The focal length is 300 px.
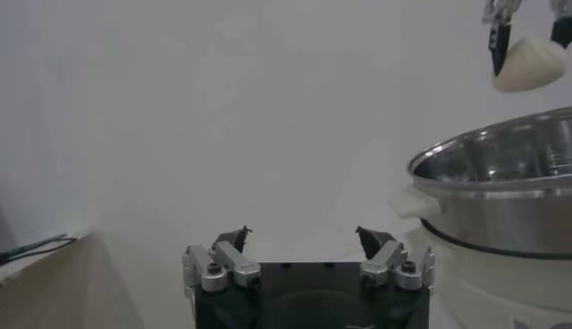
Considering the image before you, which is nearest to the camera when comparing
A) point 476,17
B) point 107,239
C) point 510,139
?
point 510,139

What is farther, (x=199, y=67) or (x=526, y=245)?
(x=199, y=67)

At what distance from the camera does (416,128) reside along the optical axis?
650 millimetres

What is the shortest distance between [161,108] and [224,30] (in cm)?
21.0

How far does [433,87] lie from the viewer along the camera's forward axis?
630mm

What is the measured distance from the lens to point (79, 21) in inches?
23.11

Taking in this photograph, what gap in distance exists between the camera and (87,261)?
68.5cm

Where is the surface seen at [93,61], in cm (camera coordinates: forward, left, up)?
(60.2, 40.1, 21.6)

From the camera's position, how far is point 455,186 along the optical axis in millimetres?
292

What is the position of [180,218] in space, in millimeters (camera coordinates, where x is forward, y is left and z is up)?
(672, 246, -121)

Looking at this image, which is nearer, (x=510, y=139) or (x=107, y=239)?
(x=510, y=139)

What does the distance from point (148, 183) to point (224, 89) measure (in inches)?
10.59

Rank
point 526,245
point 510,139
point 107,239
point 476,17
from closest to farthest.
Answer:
point 526,245 < point 510,139 < point 476,17 < point 107,239

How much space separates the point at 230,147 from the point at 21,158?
45.2cm

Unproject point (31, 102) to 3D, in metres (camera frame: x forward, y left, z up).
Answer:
(0.610, 0.536, 0.133)

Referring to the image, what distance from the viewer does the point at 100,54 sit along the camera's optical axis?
60.1cm

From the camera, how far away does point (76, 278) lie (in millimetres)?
693

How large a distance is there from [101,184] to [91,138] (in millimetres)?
104

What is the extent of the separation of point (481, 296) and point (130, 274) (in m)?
0.71

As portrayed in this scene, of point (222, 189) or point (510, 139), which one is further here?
point (222, 189)

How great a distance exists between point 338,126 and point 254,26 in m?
0.27

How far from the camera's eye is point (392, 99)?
2.087 feet

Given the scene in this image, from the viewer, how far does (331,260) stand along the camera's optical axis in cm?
70.6
